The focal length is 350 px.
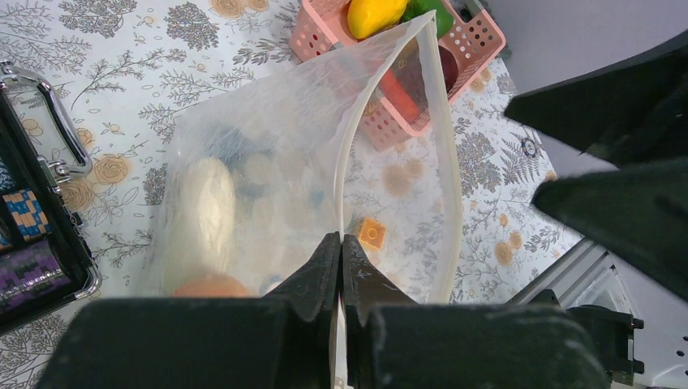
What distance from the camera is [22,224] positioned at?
0.26 meters

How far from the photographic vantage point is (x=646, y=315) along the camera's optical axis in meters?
0.67

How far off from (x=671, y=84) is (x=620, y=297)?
2.175 feet

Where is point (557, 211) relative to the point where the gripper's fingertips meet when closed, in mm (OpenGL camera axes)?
(76, 14, 29)

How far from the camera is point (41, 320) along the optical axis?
11.19 inches

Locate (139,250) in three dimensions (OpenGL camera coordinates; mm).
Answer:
(-194, -50, -327)

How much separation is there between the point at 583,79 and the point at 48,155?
41.5 cm

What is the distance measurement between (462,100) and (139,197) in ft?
1.65

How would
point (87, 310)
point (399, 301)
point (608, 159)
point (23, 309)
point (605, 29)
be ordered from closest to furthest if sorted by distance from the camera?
point (87, 310), point (399, 301), point (608, 159), point (23, 309), point (605, 29)

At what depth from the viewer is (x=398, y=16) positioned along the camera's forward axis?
1.698 ft

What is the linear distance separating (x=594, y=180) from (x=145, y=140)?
0.38 metres

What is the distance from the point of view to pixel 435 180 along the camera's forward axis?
519 mm

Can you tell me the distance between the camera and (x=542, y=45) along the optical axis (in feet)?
2.15

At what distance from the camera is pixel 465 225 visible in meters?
0.53

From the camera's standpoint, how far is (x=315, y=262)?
107mm

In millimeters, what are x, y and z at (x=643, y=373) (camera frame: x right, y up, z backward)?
(315, -185, -365)

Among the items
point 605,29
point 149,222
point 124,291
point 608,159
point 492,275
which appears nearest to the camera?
point 608,159

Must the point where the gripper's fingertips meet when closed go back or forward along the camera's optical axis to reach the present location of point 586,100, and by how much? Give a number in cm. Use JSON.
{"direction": "forward", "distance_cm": 3.3}

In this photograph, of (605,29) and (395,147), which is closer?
(395,147)

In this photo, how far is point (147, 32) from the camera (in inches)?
14.96

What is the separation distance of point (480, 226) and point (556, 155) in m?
0.27

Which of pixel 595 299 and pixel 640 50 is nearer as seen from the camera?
pixel 640 50

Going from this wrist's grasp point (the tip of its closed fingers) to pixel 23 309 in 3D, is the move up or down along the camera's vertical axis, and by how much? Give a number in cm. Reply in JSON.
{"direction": "down", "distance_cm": 6.4}

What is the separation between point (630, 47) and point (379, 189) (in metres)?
0.48

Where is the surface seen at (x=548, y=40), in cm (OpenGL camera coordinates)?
(37.9, 29.5, -64.4)

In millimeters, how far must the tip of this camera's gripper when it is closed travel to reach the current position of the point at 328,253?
34

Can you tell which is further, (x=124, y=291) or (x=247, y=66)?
(x=247, y=66)
